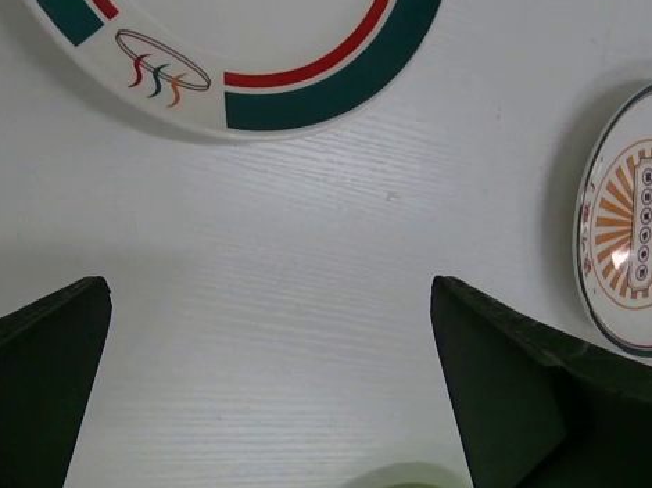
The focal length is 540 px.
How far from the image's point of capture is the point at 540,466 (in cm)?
9.0

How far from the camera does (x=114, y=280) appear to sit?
0.736 feet

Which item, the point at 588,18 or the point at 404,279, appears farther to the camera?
the point at 588,18

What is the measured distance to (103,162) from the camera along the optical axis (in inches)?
8.50

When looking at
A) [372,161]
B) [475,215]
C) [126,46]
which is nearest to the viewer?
[126,46]

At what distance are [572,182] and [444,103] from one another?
0.107 metres

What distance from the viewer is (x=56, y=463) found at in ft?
0.378

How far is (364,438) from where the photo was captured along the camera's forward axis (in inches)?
11.57

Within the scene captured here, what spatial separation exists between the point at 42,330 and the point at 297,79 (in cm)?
16.5

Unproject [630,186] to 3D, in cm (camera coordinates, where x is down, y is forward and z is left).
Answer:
(-3.7, 35.9, -19.5)

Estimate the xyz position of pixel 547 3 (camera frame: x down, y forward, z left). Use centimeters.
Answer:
(-13.6, 31.0, -12.5)

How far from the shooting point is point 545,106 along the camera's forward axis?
0.320m

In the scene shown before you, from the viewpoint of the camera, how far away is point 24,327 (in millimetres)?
102

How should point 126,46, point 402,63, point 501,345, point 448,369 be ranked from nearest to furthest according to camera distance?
1. point 501,345
2. point 448,369
3. point 126,46
4. point 402,63

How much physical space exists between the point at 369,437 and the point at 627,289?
206 millimetres

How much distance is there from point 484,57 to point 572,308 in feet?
0.549

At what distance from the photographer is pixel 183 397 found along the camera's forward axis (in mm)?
245

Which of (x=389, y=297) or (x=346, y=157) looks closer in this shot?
(x=346, y=157)

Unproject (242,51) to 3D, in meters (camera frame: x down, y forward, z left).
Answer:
(-0.084, 0.234, 0.037)

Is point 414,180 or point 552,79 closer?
point 414,180

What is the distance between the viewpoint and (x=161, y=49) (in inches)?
8.49

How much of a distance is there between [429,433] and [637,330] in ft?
0.554

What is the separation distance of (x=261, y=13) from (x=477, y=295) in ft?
0.562
